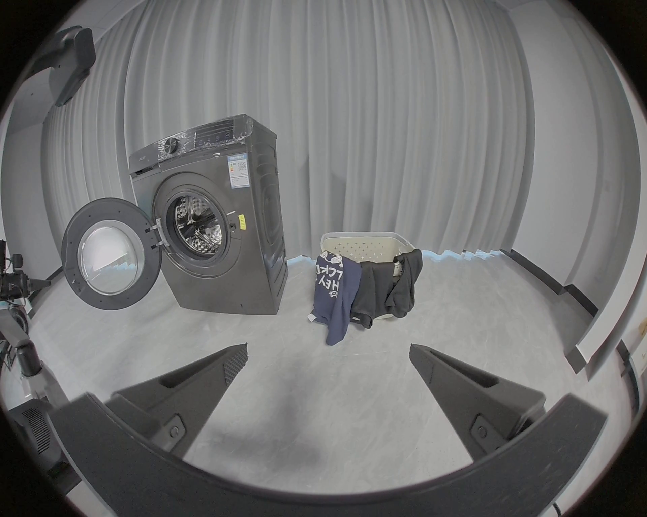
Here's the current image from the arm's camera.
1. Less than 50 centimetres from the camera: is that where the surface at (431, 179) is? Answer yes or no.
no
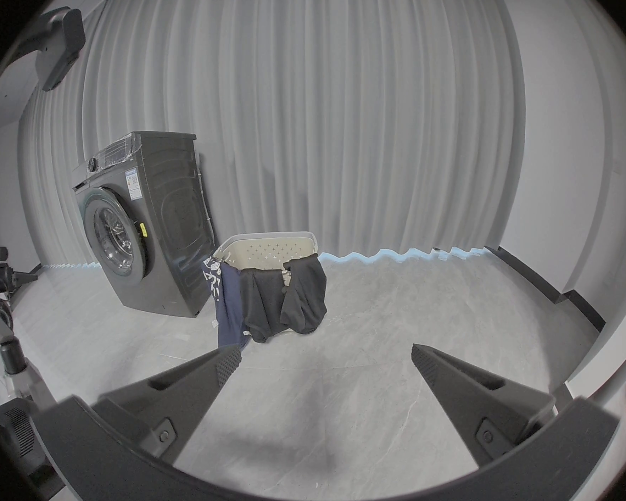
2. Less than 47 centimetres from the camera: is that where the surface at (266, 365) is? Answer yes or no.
no
